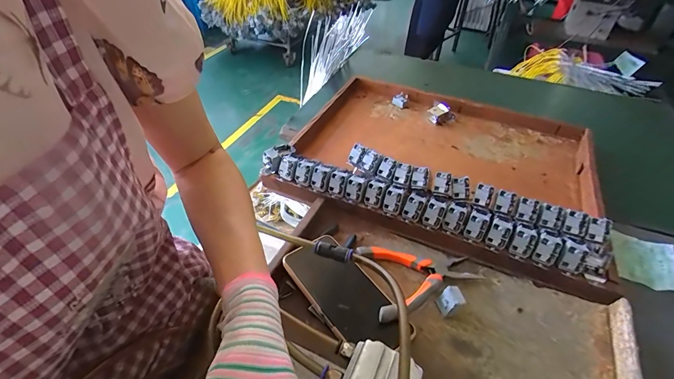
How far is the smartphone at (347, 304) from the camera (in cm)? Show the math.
Edge pixels: (302, 247), (394, 348)
True span across the view ≈ 15.8 cm
Span in the image = √((394 − 302)² + (348 − 247)²) = 137 px
Focal length ≈ 340 px
Depth = focal length × true span ÷ span in the image = 340 × 15.8 ÷ 137 = 39.2 cm
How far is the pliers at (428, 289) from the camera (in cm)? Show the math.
Edge pixels: (356, 248), (484, 277)
True span across the view ≈ 16.1 cm
Span in the image = √((484 − 356)² + (277 − 248)²) = 131 px
Depth = focal length × true span ÷ span in the image = 340 × 16.1 ÷ 131 = 41.8 cm
